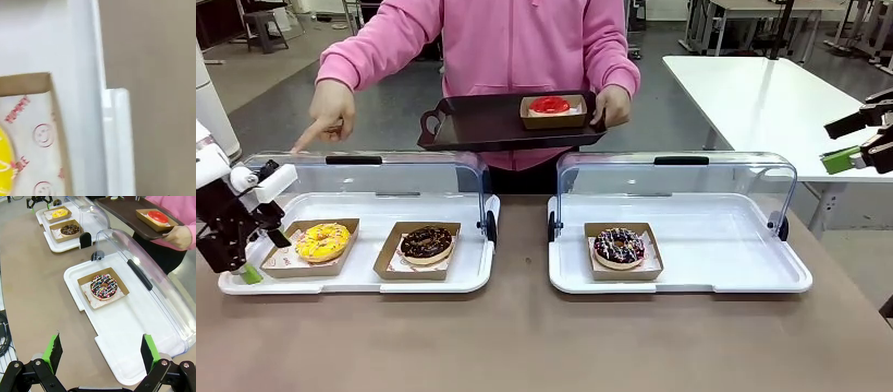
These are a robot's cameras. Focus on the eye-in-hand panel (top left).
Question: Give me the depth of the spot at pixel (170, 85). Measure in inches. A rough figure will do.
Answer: around 8 inches

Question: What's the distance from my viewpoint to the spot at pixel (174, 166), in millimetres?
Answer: around 206 millimetres

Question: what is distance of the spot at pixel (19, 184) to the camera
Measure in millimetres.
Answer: around 190 millimetres

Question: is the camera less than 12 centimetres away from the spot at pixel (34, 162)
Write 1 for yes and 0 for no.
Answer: 0

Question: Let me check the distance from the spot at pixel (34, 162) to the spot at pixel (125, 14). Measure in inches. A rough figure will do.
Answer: around 6 inches

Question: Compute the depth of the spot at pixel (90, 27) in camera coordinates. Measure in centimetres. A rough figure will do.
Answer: around 19 centimetres

